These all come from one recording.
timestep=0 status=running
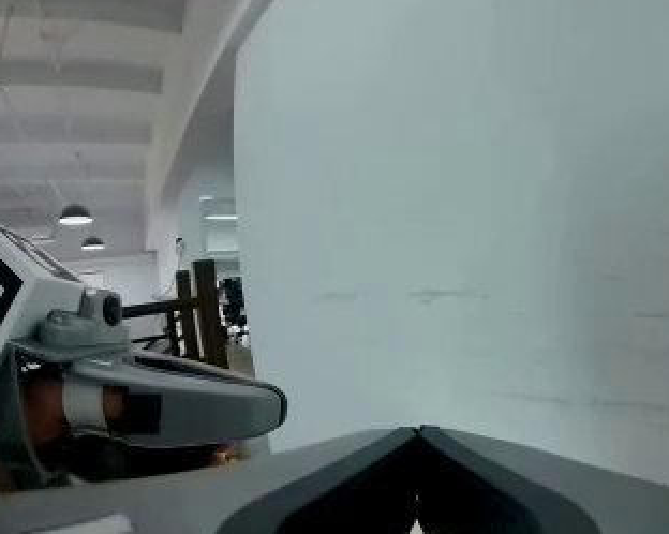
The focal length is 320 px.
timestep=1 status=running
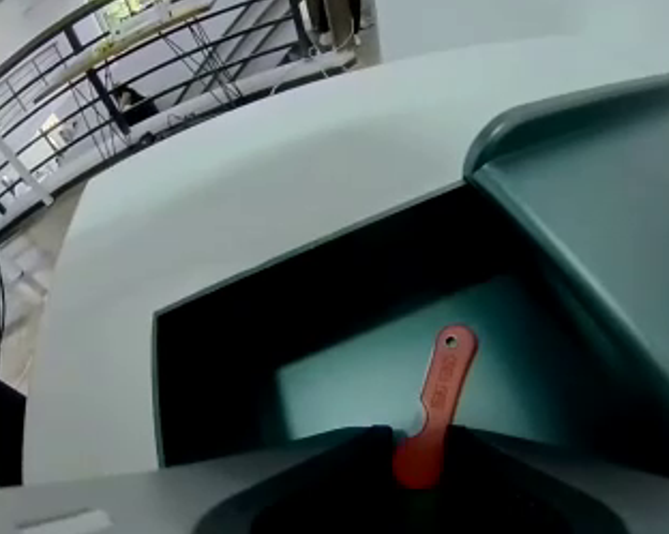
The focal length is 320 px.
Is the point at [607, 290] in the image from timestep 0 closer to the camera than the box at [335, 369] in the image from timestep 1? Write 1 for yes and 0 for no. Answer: 0
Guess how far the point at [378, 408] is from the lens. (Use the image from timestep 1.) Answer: approximately 11.6 centimeters
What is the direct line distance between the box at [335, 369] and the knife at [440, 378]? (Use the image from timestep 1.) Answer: approximately 4.2 centimeters
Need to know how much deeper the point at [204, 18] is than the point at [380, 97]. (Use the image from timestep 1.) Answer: approximately 169.4 centimeters
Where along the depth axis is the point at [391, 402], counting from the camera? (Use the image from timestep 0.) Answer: approximately 62.5 centimeters
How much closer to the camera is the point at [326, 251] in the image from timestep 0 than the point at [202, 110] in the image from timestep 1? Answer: 127.6 centimeters
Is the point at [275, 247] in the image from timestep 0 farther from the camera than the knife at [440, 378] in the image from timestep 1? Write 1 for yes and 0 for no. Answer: 1
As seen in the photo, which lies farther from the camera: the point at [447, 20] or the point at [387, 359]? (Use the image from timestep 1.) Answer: the point at [447, 20]
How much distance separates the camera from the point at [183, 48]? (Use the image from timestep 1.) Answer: approximately 222.6 centimeters
